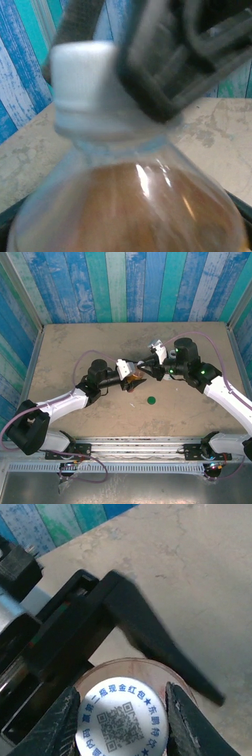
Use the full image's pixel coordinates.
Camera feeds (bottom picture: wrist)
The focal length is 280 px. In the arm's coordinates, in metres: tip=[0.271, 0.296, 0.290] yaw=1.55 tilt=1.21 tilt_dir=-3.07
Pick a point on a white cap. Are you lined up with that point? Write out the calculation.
White cap: at (121, 730)
Spot straight below the gripper: (123, 700)
Offset right in the image ~ 0.002 m
Offset up in the image ~ -0.013 m
Image right, in the arm's axes = (cos(yaw), sin(yaw)) = (cos(1.55), sin(1.55)) = (0.021, 1.000)
Image up, in the arm's axes = (-sin(yaw), cos(yaw)) = (-1.000, 0.021)
Move = offset right * image right + offset up * image up = 0.002 * (0.021, 1.000) + (-0.013) * (-1.000, 0.021) = (0.013, 0.002) m
Target = tip + move = (0.271, 0.296) + (0.013, 0.002) = (0.284, 0.298) m
Length of the move = sqrt(0.013**2 + 0.002**2) = 0.013 m
Lined up (within 0.02 m)? 0.013 < 0.02, so yes
